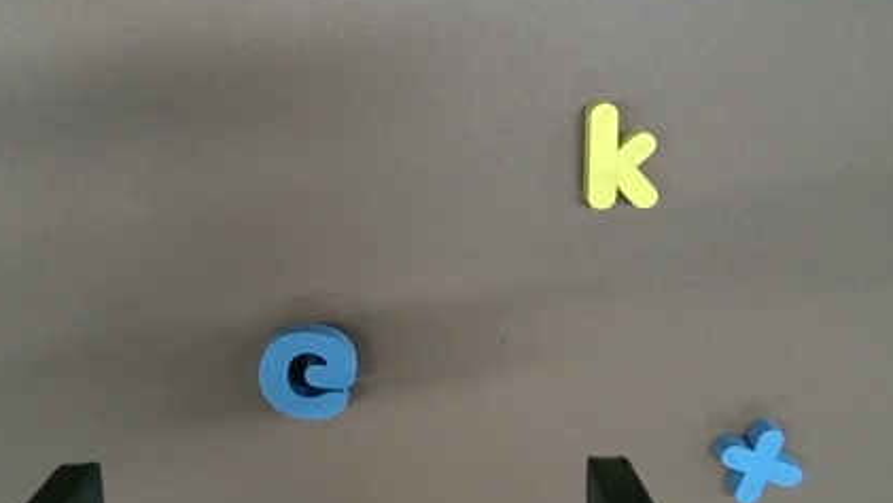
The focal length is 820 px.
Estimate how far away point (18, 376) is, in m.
0.274
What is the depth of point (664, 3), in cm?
24.8
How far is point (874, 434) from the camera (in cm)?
28.5
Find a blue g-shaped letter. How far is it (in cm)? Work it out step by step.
Position in the image: (306, 374)
Edge pixels: (259, 372), (357, 372)
Size in the image = 357 - 259 = 98 px
Physical size: about 3.2 cm
Distance = focal length * physical size / size in the image = 820 * 3.2 / 98 = 26.8 cm
